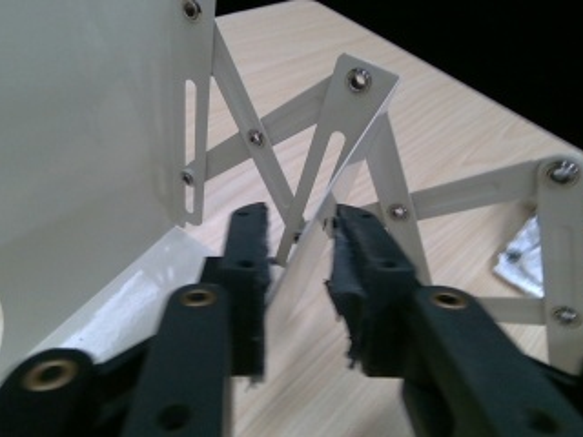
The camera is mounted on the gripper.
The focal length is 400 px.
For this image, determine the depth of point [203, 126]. 20.1 centimetres
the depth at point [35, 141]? 14.4 centimetres
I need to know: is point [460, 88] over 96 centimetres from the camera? no
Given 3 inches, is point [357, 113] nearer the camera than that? no
